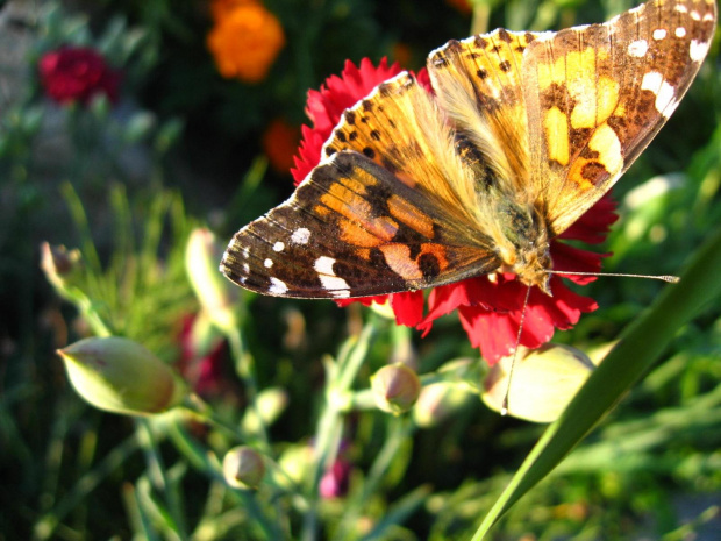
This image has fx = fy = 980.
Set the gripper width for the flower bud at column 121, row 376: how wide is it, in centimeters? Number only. 0.8
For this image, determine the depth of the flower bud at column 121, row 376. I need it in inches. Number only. 3.9
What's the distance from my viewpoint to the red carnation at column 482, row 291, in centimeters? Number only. 10.1
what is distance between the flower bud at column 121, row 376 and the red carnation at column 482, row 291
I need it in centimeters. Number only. 3.8
